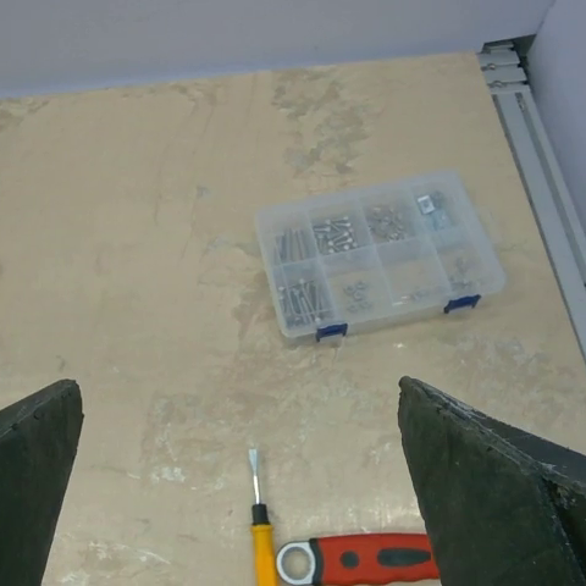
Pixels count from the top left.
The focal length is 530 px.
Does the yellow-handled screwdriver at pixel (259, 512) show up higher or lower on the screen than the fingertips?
Lower
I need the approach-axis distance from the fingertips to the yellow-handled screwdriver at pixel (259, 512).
Around 84 mm
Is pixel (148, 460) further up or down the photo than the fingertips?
Down
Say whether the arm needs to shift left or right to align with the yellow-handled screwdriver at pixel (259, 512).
Right
